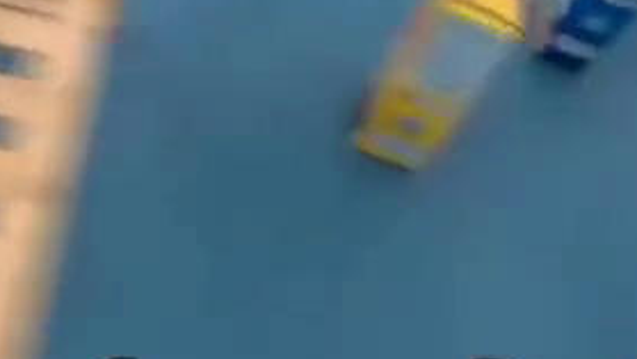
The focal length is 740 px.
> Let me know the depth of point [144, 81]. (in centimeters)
Roughly 44.7 cm.
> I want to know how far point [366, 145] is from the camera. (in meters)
Its depth is about 0.470 m.
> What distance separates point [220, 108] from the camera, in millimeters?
456 mm or so.
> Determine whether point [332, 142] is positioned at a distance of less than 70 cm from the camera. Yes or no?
yes
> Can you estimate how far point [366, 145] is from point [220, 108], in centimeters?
My estimate is 9.3 cm.
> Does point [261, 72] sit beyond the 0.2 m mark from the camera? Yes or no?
yes
